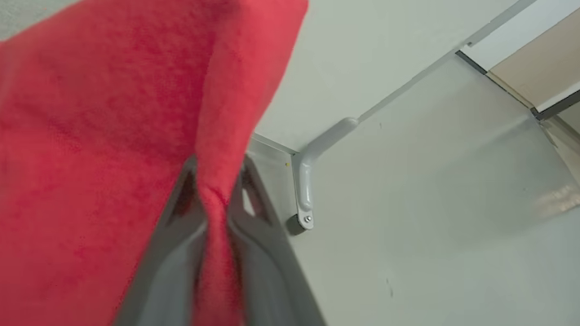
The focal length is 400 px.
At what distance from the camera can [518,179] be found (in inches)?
96.04

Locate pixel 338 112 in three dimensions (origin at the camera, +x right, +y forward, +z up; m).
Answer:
(0.101, 0.901, 0.108)

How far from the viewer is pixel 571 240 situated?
7.917 ft

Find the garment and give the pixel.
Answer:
[7,182]

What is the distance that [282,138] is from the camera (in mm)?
946

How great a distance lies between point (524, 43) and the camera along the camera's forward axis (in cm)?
332.8

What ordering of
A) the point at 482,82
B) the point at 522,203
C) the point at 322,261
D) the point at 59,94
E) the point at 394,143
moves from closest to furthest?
the point at 59,94, the point at 322,261, the point at 394,143, the point at 522,203, the point at 482,82

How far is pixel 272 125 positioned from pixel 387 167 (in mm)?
759

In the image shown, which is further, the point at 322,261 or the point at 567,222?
the point at 567,222

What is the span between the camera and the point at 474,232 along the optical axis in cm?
171.7

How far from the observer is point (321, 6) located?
2.228ft

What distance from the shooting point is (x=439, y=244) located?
4.868 feet

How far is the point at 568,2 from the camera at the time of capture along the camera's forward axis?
3.067 m

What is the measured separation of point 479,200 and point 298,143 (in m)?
1.237

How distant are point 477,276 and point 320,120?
0.952 metres

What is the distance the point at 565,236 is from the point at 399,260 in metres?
1.540

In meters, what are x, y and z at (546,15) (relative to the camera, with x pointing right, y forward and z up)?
(1.783, 3.142, 1.050)

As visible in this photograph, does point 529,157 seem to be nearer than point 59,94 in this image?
No
